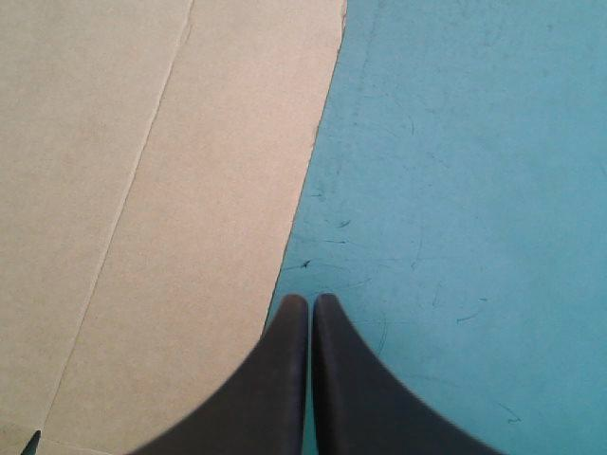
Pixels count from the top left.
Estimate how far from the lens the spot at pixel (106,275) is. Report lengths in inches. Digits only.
10.6

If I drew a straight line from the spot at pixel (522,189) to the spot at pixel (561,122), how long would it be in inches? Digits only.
2.0

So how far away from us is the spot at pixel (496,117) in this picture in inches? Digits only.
11.4

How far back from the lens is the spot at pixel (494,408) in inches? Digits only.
10.1

